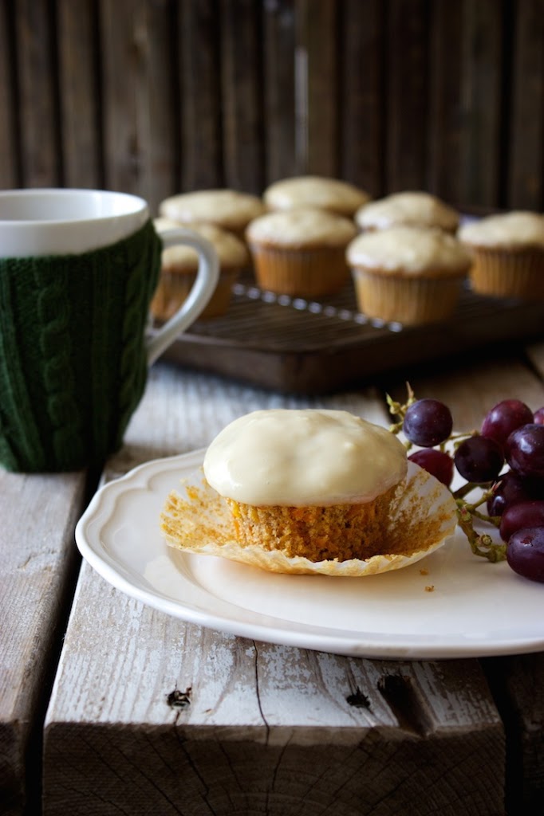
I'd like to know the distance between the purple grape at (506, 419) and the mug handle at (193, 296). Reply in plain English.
That's roughly 20.9 centimeters.
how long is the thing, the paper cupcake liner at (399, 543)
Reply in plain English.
About 10.5 centimeters.
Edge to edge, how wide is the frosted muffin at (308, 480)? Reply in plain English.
I'd estimate 6.7 centimeters.
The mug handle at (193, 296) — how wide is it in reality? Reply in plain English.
3.3 centimeters wide.
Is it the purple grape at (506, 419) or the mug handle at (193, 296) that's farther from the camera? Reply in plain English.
The mug handle is further away.
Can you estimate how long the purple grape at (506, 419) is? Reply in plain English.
Best guess, 2.0 centimeters.
